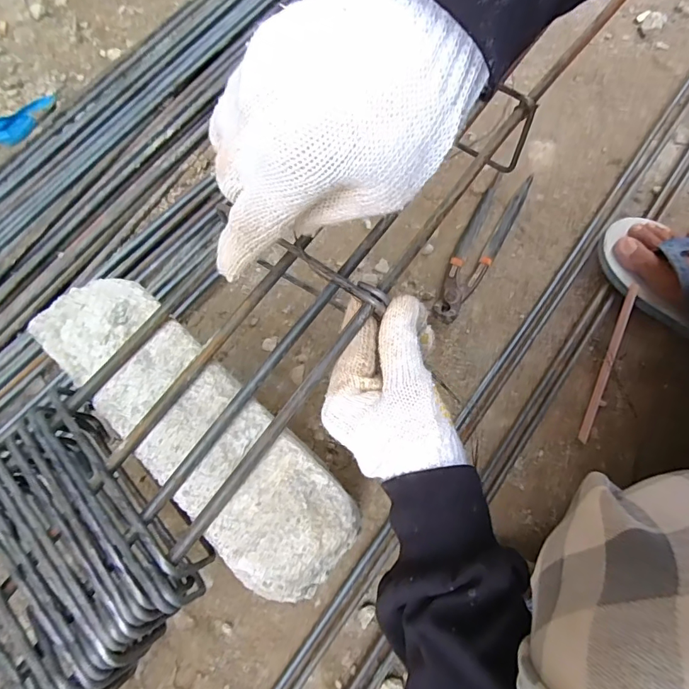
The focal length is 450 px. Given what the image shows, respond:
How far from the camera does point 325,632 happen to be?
420mm

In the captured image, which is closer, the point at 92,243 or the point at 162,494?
the point at 162,494

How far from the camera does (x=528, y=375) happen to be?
48.5cm

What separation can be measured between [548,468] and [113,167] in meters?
0.612

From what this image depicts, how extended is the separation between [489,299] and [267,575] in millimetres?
378

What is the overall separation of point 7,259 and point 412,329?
1.665 feet

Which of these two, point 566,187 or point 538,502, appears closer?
point 538,502

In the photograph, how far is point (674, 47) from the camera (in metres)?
0.606

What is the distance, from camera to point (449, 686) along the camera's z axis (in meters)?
0.218

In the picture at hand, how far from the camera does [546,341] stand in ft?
1.633

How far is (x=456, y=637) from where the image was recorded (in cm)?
21.9

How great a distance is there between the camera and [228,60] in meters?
0.624

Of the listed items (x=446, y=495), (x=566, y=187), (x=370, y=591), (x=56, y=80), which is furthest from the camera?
(x=56, y=80)

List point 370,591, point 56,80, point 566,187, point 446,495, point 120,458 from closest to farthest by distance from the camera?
1. point 446,495
2. point 120,458
3. point 370,591
4. point 566,187
5. point 56,80

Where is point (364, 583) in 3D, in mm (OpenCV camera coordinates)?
(20, 224, 431)

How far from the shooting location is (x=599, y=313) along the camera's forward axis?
19.16 inches

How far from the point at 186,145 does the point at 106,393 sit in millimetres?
417

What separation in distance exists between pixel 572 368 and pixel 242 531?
0.382 m

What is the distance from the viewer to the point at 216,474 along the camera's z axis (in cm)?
27.9

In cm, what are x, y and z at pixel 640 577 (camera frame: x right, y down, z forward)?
(7.9, 6.2, 11.8)

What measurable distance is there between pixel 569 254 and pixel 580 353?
0.123 metres

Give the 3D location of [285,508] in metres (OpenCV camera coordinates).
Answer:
(-0.034, 0.097, 0.272)

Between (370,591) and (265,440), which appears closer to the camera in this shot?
(265,440)
